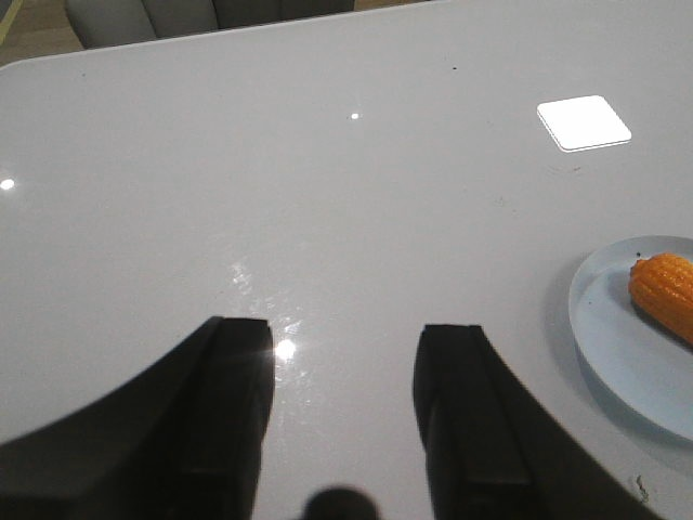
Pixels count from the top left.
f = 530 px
In this image, the depth of point (154, 116) is roughly 65.4 centimeters.
Looking through the camera, point (206, 430) is about 8.4 centimeters away.
Of the two, point (328, 57) and point (85, 281), the farther is point (328, 57).
The distance between the lens and point (656, 111) is 60.1 centimeters.
The camera is separated from point (217, 81) by 69.4 centimeters.
Measured from the camera, point (272, 161) is 58.7 centimeters away.
The actual distance between point (272, 161) and point (656, 111) is close to 43.4 centimeters.
distance from point (328, 57) to point (217, 81) is roughly 15.1 centimeters
